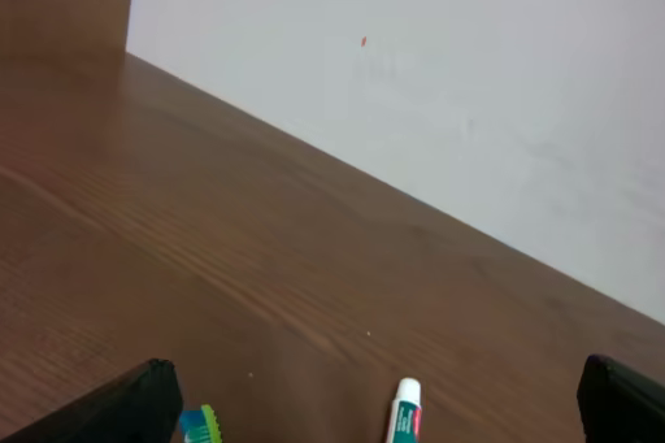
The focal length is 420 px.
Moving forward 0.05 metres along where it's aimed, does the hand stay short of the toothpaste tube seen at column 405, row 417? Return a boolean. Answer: true
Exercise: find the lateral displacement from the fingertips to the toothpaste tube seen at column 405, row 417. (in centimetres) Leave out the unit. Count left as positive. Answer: -2.5
